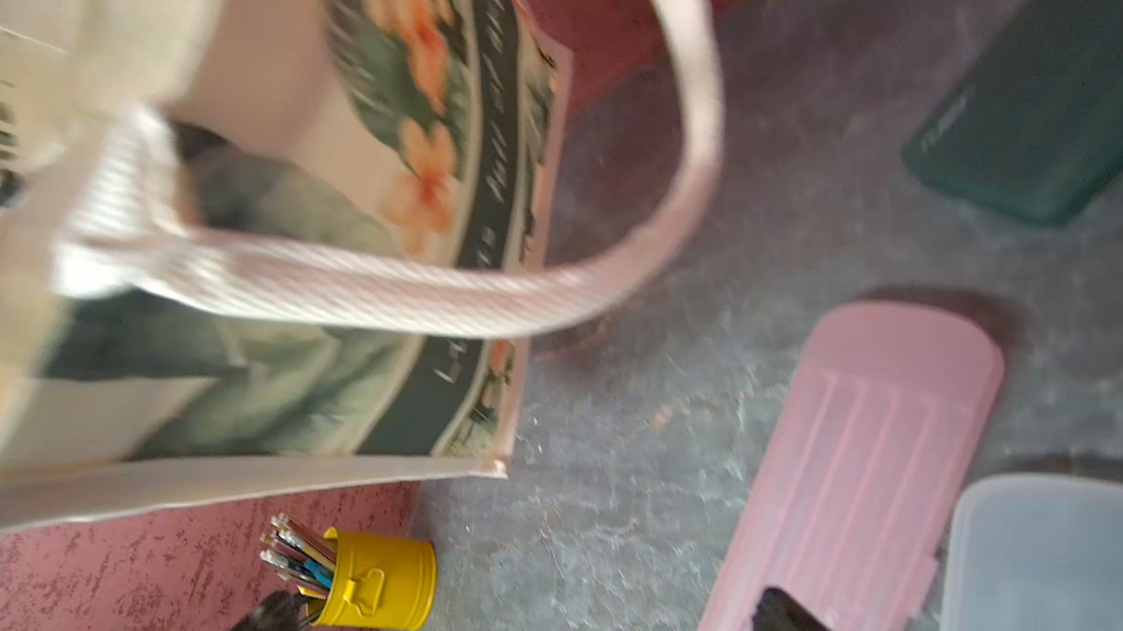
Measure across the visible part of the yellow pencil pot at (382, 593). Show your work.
Actual size ≈ 11.3 cm
Edges: (333, 577), (435, 589)
Size in the image = √((435 - 333)² + (589 - 577)²) = 103 px
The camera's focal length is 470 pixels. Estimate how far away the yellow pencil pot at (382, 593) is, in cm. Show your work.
Distance = focal length × actual size / size in the image = 470 × 11.3 / 103 = 51.6 cm
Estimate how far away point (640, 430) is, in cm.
36.4
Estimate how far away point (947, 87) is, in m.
0.255
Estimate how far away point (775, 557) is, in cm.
24.7
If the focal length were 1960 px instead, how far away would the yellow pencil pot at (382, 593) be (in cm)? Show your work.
Distance = focal length × actual size / size in the image = 1960 × 11.3 / 103 = 215.0 cm
